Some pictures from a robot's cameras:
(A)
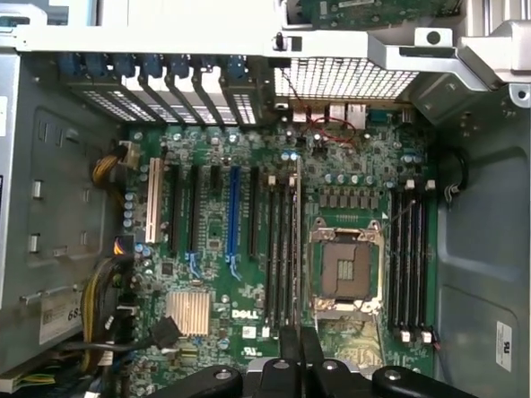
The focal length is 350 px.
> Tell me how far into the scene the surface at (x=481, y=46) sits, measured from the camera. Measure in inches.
8.5 inches
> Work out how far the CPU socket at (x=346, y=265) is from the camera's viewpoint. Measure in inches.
14.0 inches
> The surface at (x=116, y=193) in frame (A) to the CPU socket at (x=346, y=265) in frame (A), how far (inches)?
9.6 inches
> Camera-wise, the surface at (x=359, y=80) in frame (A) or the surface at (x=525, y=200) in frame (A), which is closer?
The surface at (x=525, y=200) in frame (A)
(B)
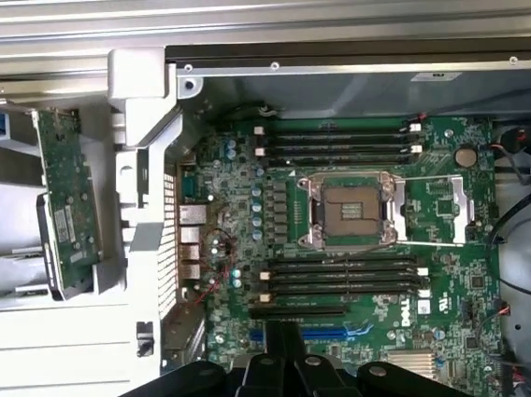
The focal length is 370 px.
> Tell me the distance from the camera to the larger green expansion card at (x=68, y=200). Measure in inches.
12.1 inches
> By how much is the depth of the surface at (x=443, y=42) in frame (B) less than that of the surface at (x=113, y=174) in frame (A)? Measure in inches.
5.8 inches
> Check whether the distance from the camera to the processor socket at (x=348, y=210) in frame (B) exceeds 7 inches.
Yep
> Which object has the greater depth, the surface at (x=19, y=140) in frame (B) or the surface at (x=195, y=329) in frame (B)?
The surface at (x=19, y=140) in frame (B)
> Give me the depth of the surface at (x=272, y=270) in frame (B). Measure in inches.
13.9 inches
